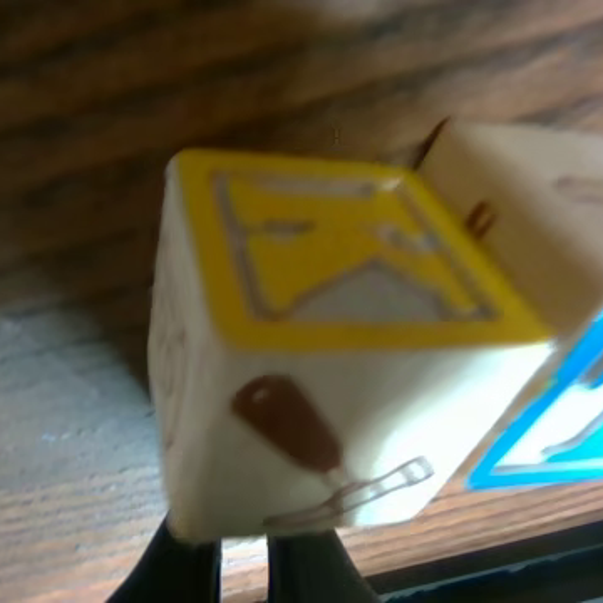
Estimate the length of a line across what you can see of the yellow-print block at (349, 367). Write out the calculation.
Actual size ≈ 3.9 cm
Edges: (331, 162), (364, 524)
Apparent size = √((364 - 331)² + (524 - 162)²) = 364 px
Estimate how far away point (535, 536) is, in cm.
16.5
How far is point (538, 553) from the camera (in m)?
0.167
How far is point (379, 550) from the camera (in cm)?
14.8
